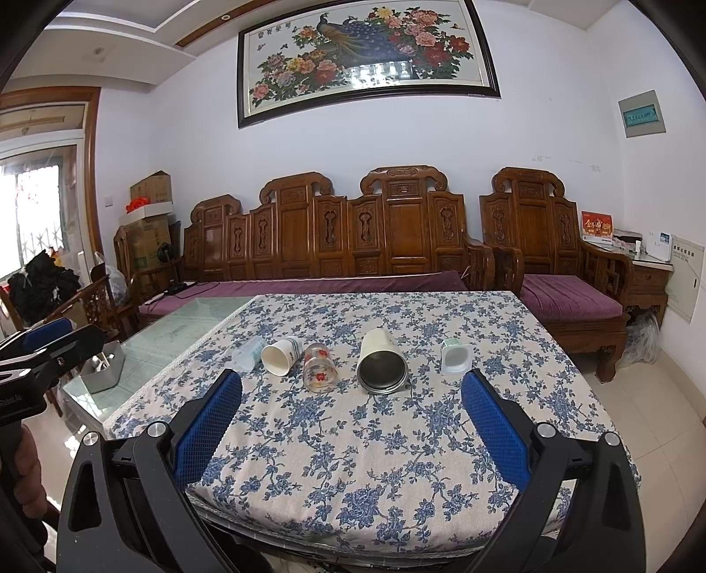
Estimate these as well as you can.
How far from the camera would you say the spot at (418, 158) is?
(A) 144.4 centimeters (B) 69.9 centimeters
A
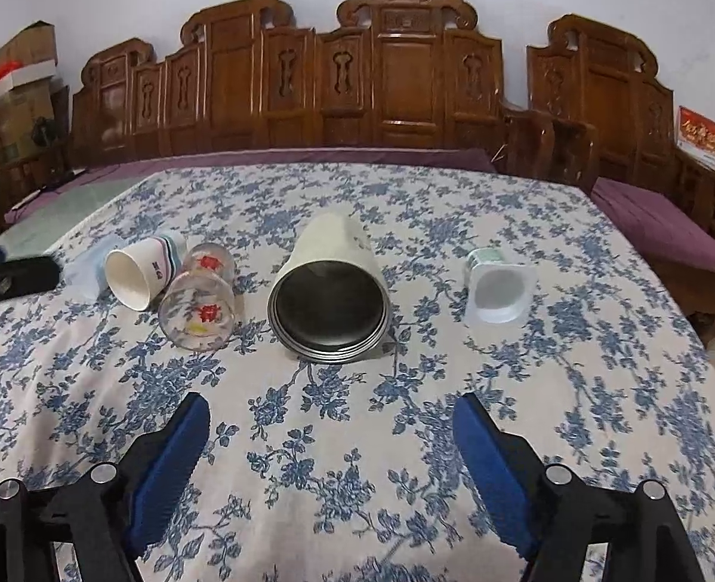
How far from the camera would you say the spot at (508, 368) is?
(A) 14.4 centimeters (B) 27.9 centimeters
B
